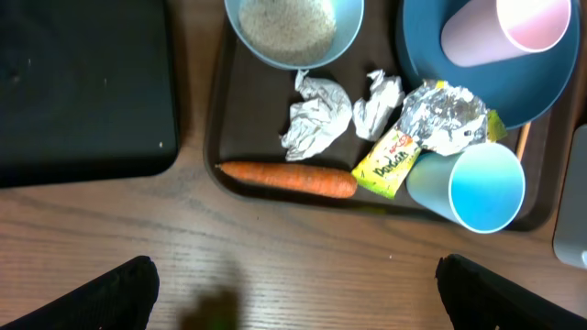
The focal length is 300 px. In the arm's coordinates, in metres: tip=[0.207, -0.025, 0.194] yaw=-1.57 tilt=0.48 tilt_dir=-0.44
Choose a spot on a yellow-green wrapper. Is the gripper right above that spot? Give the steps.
Yellow-green wrapper: at (394, 160)
Where the gripper would land: (251, 196)
Gap right in the picture ≈ 0.139 m
Gap up in the picture ≈ 0.034 m
Picture right, in the arm's axes = (cos(yaw), sin(yaw)) = (cos(-1.57), sin(-1.57)) = (0.001, -1.000)
Picture up, in the arm's axes = (-sin(yaw), cos(yaw)) = (1.000, 0.001)
Move = gap right · picture right + gap up · picture up = 0.139 · (0.001, -1.000) + 0.034 · (1.000, 0.001) = (0.034, -0.139) m
Target = tip + move = (0.207, -0.025) + (0.034, -0.139) = (0.241, -0.164) m
Length of the move = √(0.034² + (-0.139)²) = 0.143 m
Lined up (within 0.02 m)? 0.143 ≥ 0.02, so no
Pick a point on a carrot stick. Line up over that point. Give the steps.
Carrot stick: at (289, 179)
Where the gripper would land: (251, 196)
Gap right in the picture ≈ 0.035 m
Gap up in the picture ≈ 0.016 m
Picture right, in the arm's axes = (cos(yaw), sin(yaw)) = (cos(-1.57), sin(-1.57)) = (0.001, -1.000)
Picture up, in the arm's axes = (-sin(yaw), cos(yaw)) = (1.000, 0.001)
Move = gap right · picture right + gap up · picture up = 0.035 · (0.001, -1.000) + 0.016 · (1.000, 0.001) = (0.016, -0.035) m
Target = tip + move = (0.207, -0.025) + (0.016, -0.035) = (0.223, -0.060) m
Length of the move = √(0.016² + (-0.035)²) = 0.038 m
Lined up before moving (within 0.02 m)? 0.038 ≥ 0.02, so no
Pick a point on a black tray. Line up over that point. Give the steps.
Black tray: at (83, 87)
Where the gripper would land: (251, 196)
Gap right in the picture ≈ -0.147 m
Gap up in the picture ≈ 0.097 m
Picture right, in the arm's axes = (cos(yaw), sin(yaw)) = (cos(-1.57), sin(-1.57)) = (0.001, -1.000)
Picture up, in the arm's axes = (-sin(yaw), cos(yaw)) = (1.000, 0.001)
Move = gap right · picture right + gap up · picture up = -0.147 · (0.001, -1.000) + 0.097 · (1.000, 0.001) = (0.097, 0.147) m
Target = tip + move = (0.207, -0.025) + (0.097, 0.147) = (0.304, 0.122) m
Length of the move = √(0.097² + 0.147²) = 0.176 m
Lined up before moving (within 0.02 m)? 0.176 ≥ 0.02, so no
